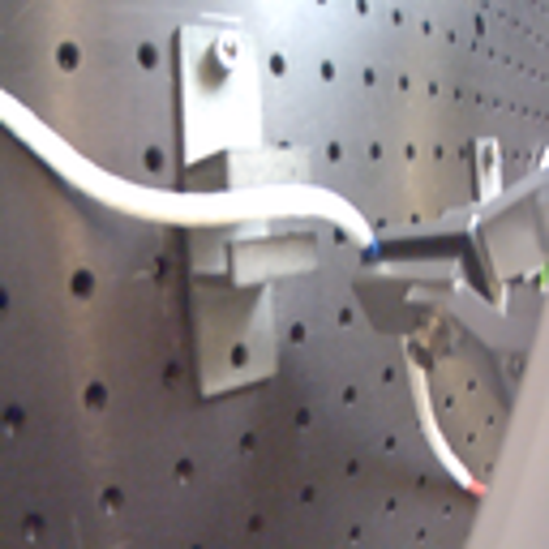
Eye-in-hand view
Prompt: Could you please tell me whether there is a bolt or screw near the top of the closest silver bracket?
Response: Yes, there is a bolt near the top of that bracket.

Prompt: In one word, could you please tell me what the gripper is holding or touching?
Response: Cable

Prompt: Length of the straight line joining the fixture clip at (238, 259) and the point at (495, 422)?
Response: 21.9 centimetres

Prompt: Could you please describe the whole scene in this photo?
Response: The photo shows a grey metal board covered in rows of round holes, with a silver bracket and a blocky grey holder mounted on it. A white, flexible line runs across the holder from the left, and dark grey gripper parts are visible on the right. Another bracket can be seen further back, and the image is somewhat blurry.

